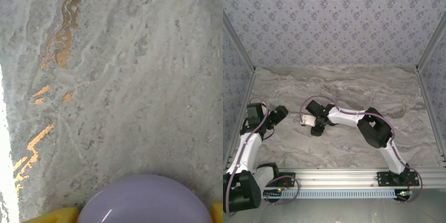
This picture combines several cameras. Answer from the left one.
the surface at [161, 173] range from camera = 0.094 m
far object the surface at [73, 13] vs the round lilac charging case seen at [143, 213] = The surface at [73, 13]
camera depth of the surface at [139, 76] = 0.094 m
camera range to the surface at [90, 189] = 0.096 m
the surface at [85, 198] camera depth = 0.096 m
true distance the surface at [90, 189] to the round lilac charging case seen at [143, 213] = 0.027 m
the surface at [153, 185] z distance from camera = 0.079 m
